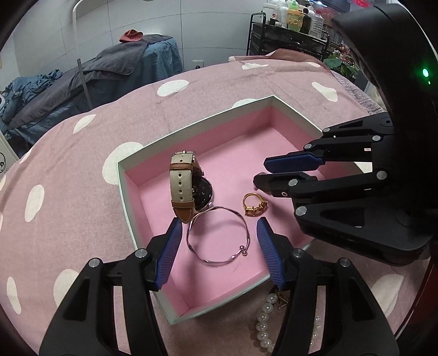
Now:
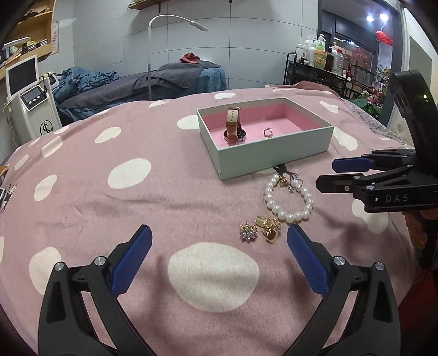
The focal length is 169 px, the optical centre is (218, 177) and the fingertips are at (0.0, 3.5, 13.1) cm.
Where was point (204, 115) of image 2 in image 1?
[130, 168]
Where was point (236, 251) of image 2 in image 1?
out of view
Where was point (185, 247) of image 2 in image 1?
out of view
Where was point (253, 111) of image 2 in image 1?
[221, 131]
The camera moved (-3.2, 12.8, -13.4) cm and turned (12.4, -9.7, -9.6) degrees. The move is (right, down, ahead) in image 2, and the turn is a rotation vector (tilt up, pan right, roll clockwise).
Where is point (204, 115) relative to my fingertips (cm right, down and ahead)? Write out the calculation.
In image 1: (130, 168)
Lens distortion: significant, but it mostly cancels in the depth
Corrected for the turn = (130, 168) rotated by (-12.4, 9.7, 9.6) degrees = (163, 193)
Shift in y = 193 - 115 = 78 px
Pixels from centre = 193 - 177 = 16 px
Depth = (focal length × move down - pixels from centre × move ahead) / shift = (169 × 12.8 - 16 × (-13.4)) / 78 = (2163.2 - (-214.4)) / 78 = 2377.6 / 78 = 30.5 cm
Right of the camera ≈ -2.6 cm
Down from the camera ≈ -11.5 cm
Offset = (right, down, depth) - fingertips = (-2.6, -11.5, 30.5) - (0.0, 3.5, 13.1) = (-2.6, -15.0, 17.4) cm
Would closing now pinch that exact spot? no
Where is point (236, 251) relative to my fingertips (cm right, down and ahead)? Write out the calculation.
In image 1: out of view, so can't triangulate
Depth by eye ≈ 13.4 cm
Right of the camera ≈ 1.5 cm
Down from the camera ≈ 6.4 cm
Offset = (right, down, depth) - fingertips = (1.5, 6.4, 13.4) - (0.0, 3.5, 13.1) = (1.5, 2.9, 0.3) cm
Would closing now pinch that exact spot? no
